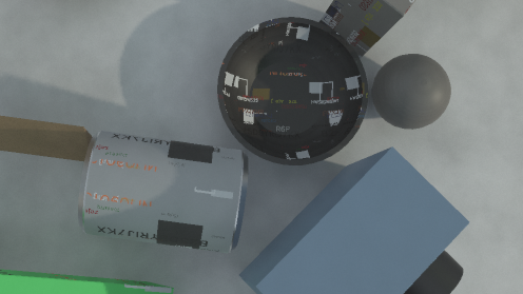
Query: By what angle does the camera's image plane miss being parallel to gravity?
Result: ~79 degrees
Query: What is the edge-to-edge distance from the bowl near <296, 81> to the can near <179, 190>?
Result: ~0.4 cm
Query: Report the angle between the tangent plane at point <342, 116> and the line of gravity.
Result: ~41 degrees
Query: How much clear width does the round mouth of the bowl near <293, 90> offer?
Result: ~10.4 cm
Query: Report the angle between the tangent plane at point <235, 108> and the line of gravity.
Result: ~42 degrees
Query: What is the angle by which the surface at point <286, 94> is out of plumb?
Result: ~90 degrees
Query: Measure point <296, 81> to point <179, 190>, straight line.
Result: ~14.7 cm
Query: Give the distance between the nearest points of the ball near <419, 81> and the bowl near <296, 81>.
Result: ~0.5 cm
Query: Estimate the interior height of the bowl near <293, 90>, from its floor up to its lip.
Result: ~2.9 cm
